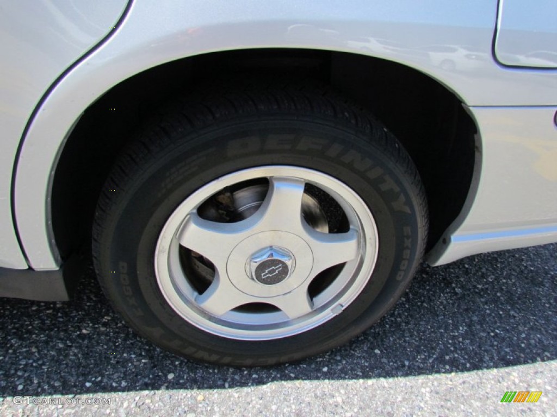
How wide is the wheel center cap where the fingers would close on it? Reply in plain English.
0.09 m, roughly.
Checking: how far is the wheel center cap from my camera right now? Reply in plain English.
1.53 m, roughly.
Does the tire have a width larger than 0.5 m? Write 1 for yes and 0 for no.
1
what's the real distance the tire at (259,225) to the wheel center cap at (271,265)
Reply in plain English.
Somewhere around 0.09 m.
